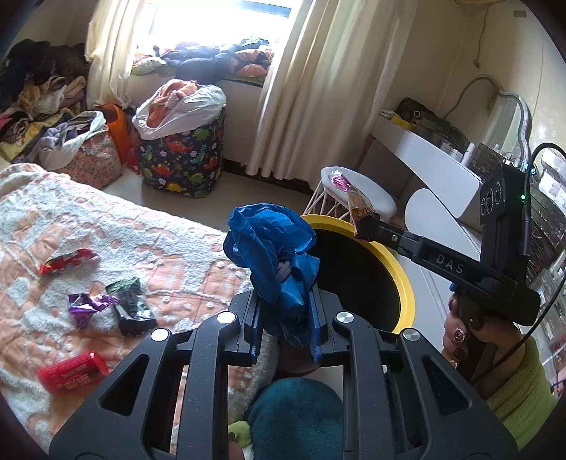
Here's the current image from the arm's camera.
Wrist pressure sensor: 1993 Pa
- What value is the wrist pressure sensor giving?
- 1993 Pa
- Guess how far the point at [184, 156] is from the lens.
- Seen from the camera, the point at [184, 156] lies at a depth of 96.4 cm.
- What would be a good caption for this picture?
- A black gripper with a crumpled blue item in a cluttered, sunlit room.
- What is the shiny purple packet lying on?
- It is lying on the patterned bedspread.
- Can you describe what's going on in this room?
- A cluttered, sunlit room has a patterned bedspread with several small colourful packets scattered on it, and clothes piled up near the window. Black gripper arms reach in from the bottom around a crumpled blue item, and a person's hand holds a black handheld device on the right.
